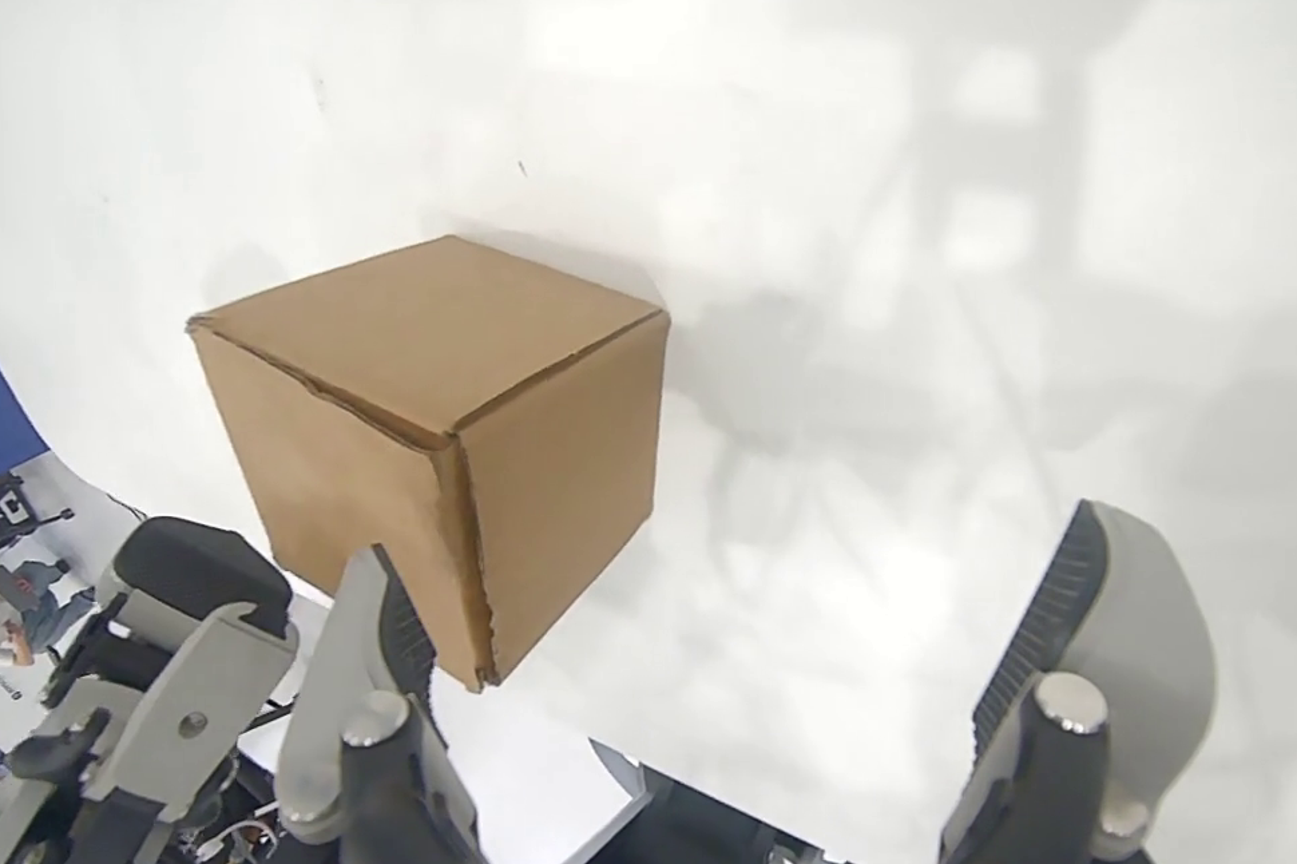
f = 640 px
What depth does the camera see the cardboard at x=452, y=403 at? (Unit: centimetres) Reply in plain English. In this image, the depth of the cardboard at x=452, y=403 is roughly 11.9 centimetres.
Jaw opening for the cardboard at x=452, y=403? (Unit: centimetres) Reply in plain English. The width of the cardboard at x=452, y=403 is 11.3 centimetres.
